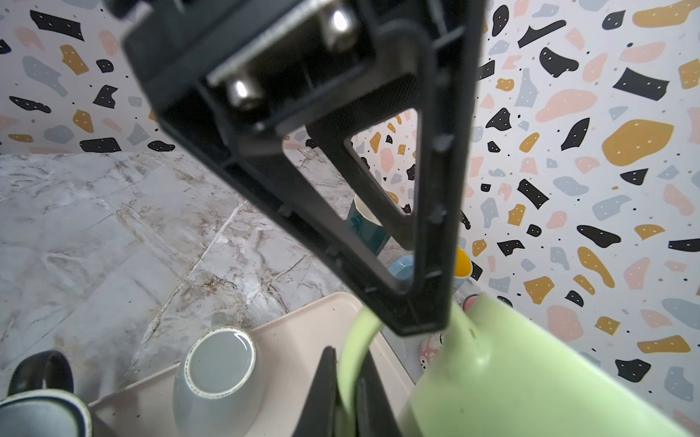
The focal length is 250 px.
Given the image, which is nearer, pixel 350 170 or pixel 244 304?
pixel 350 170

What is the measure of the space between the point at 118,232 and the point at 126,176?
0.428 ft

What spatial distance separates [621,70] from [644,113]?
6.4cm

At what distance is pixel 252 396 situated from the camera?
0.221 metres

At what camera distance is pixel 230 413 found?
201 mm

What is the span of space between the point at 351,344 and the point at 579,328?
55.1cm

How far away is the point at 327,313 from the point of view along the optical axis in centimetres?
37.7

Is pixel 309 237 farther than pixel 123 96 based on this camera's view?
No

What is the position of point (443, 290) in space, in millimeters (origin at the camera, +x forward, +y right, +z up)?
(62, 23, -16)

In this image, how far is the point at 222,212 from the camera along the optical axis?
17.71 inches

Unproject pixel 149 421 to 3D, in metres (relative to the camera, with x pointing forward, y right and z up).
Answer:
(0.238, -0.191, -0.180)

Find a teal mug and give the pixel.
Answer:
[365,226]

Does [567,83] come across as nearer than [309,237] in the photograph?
No

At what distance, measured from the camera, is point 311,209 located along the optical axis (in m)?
0.060

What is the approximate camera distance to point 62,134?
45.9 centimetres

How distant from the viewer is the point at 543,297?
0.478 m

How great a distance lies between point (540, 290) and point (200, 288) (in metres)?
0.578

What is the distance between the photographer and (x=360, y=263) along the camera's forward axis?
0.064m
